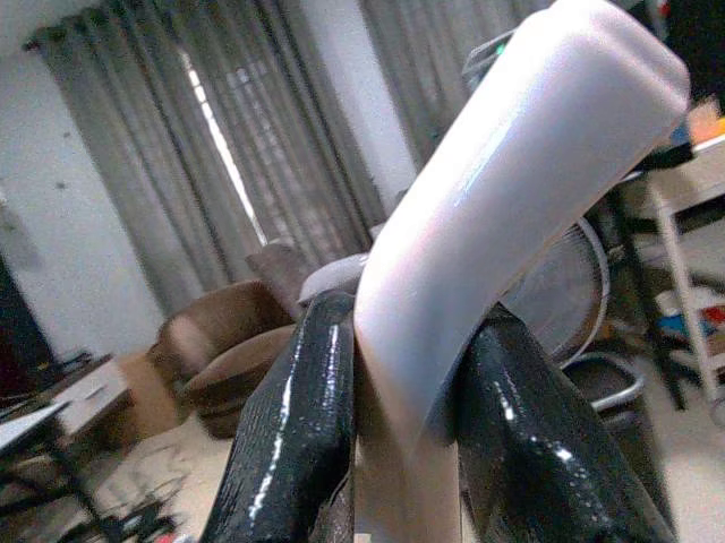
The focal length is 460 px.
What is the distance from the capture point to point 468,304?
70 millimetres

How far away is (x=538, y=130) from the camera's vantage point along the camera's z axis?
65mm

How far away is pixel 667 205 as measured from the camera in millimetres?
1058

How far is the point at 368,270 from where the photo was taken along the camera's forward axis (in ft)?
0.25

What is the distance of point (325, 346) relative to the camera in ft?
0.23

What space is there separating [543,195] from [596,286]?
89.4cm

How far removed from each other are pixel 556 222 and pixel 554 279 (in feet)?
2.88

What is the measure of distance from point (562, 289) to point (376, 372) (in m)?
0.88

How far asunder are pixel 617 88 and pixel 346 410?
0.06m

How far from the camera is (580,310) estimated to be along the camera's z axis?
2.823 ft

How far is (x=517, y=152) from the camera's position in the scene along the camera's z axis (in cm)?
6.5

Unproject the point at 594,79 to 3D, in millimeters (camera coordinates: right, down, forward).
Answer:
(32, -26, 63)

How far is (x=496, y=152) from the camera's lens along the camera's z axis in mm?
66

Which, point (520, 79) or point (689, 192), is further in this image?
point (689, 192)

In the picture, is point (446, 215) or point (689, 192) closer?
point (446, 215)

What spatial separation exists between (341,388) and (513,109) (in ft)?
0.15

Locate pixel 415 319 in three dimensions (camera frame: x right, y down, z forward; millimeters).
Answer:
(8, 8, 71)

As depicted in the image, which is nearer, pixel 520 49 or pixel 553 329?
pixel 520 49

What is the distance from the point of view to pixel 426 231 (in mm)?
69

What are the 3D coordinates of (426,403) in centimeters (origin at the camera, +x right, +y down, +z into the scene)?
(1.0, 2.2, 7.3)
